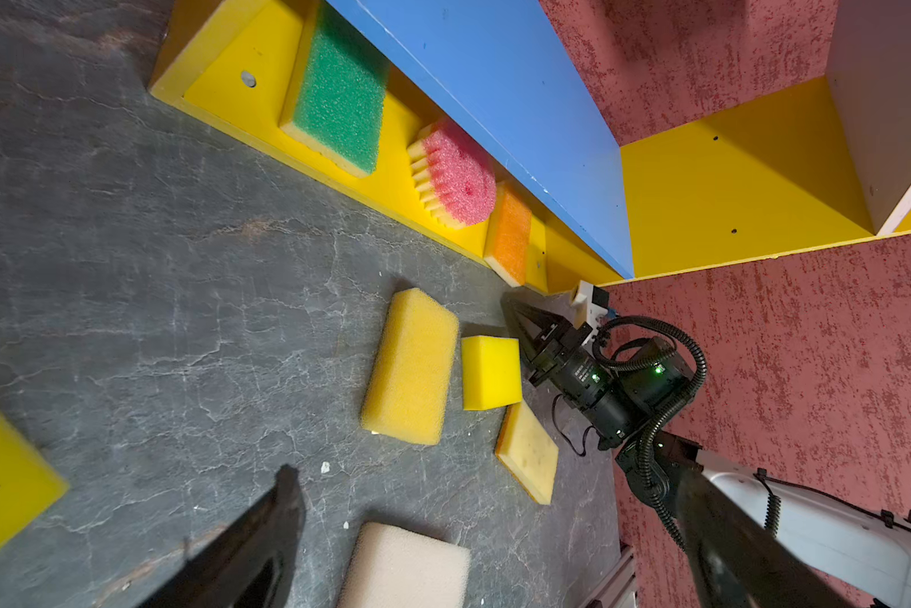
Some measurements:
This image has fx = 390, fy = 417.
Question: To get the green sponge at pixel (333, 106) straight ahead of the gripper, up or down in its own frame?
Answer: In gripper coordinates, pointing straight at the green sponge at pixel (333, 106) requires the gripper to move up.

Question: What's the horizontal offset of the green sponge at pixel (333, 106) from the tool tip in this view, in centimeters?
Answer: Estimate: 11.4 centimeters left.

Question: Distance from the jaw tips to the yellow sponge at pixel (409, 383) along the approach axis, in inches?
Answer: 7.3 inches.

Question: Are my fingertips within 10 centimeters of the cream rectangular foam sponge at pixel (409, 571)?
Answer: no

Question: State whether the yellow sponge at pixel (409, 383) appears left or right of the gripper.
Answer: Left!

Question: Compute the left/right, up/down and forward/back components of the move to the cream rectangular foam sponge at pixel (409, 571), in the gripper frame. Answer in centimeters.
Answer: Move 5.8 centimeters left, 22.4 centimeters down and 10.3 centimeters forward.

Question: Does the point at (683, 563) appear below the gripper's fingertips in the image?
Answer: Yes.

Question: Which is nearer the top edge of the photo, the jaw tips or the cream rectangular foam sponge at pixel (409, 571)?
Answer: The jaw tips are nearer the top of the photo than the cream rectangular foam sponge at pixel (409, 571).

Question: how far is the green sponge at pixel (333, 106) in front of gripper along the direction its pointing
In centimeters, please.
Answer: Something like 25.1 centimeters.

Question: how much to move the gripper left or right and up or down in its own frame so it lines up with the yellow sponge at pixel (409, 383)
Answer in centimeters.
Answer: To center the yellow sponge at pixel (409, 383) on the tool axis, the gripper moves 6.3 centimeters left and 12.8 centimeters down.

